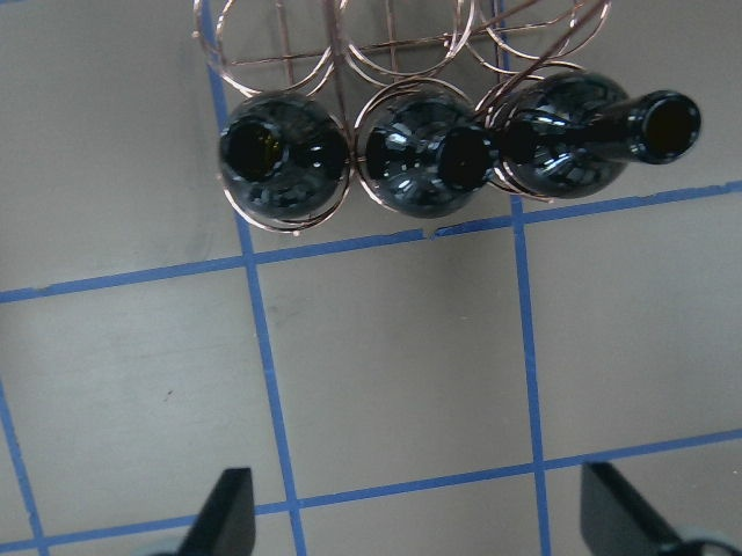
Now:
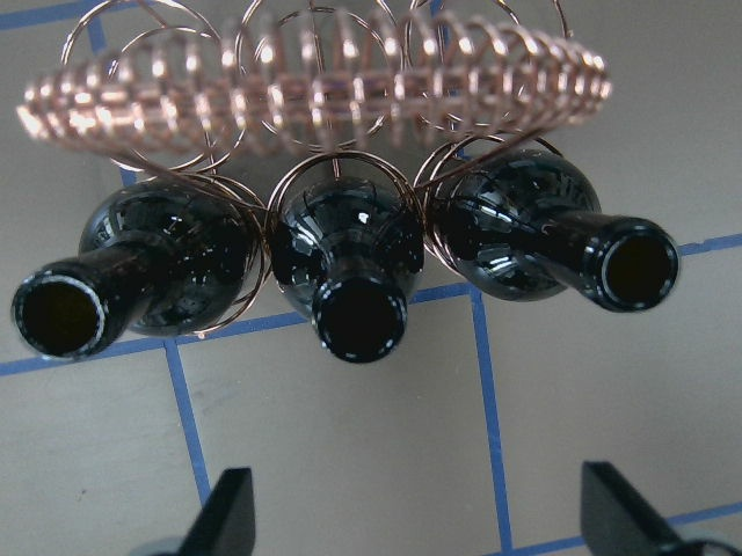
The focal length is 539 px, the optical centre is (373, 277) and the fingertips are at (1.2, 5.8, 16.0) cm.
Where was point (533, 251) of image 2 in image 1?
[584, 142]
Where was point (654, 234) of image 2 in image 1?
[681, 99]
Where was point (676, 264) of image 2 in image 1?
[699, 120]
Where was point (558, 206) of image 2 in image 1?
[602, 105]
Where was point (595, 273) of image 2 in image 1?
[637, 134]
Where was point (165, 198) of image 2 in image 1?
[284, 103]
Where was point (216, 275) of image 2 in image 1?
[325, 168]
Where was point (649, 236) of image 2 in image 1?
[677, 101]
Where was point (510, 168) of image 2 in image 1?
[562, 84]
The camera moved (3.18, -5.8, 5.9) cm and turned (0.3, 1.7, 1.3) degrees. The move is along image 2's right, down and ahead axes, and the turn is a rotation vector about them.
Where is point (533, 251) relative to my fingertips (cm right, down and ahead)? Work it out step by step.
Match in image 1: (584, 142)
Lens distortion: small
With the camera's turn undone = (584, 142) rotated by (-0.3, -1.7, -1.3) degrees = (562, 142)
Shift in y = 142 − 251 = -109 px
Pixels from centre = 142 − 277 = -135 px
Depth = (focal length × move down − pixels from centre × move ahead) ÷ shift = (539 × (-5.8) − (-135) × 5.9) ÷ (-109) = (-3126.2 − (-796.5)) ÷ (-109) = -2329.7 ÷ (-109) = 21.4 cm
Right of the camera = (x − centre x) × depth ÷ focal length = (533 − 373) × 21.4 ÷ 539 = 6.4 cm
Down from the camera = (y − centre y) × depth ÷ focal length = (251 − 277) × 21.4 ÷ 539 = -1.0 cm
Offset = (right, down, depth) − fingertips = (6.4, -1.0, 21.4) − (1.2, 5.8, 16.0) = (5.2, -6.8, 5.4) cm
Would closing now pinch that exact spot? no
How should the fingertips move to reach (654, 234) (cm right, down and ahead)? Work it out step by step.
Match in image 1: (681, 99)
Lens distortion: small
With the camera's turn undone = (681, 99) rotated by (-0.3, -1.7, -1.3) degrees = (656, 98)
Shift in y = 98 − 234 = -136 px
Pixels from centre = 98 − 277 = -179 px
Depth = (focal length × move down − pixels from centre × move ahead) ÷ shift = (539 × (-5.8) − (-179) × 5.9) ÷ (-136) = (-3126.2 − (-1056.1)) ÷ (-136) = -2070.1 ÷ (-136) = 15.2 cm
Right of the camera = (x − centre x) × depth ÷ focal length = (654 − 373) × 15.2 ÷ 539 = 7.9 cm
Down from the camera = (y − centre y) × depth ÷ focal length = (234 − 277) × 15.2 ÷ 539 = -1.2 cm
Offset = (right, down, depth) − fingertips = (7.9, -1.2, 15.2) − (1.2, 5.8, 16.0) = (6.7, -7.0, -0.8) cm
Would closing now pinch that exact spot? no
